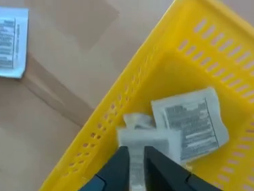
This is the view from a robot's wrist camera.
Operator: State the lateral offset of the white square packet @ (192,122) with respect to the gripper tips.
Robot: Right 1.7 in
Operator: Quick sanity check: is the pale narrow strip @ (138,138) closer than 4 in to the end effector tips? Return a boolean.
Robot: True
Operator: If we only count the gripper's forward direction, how far is the white square packet @ (192,122) from the fingertips?
Robot: 2.4 in
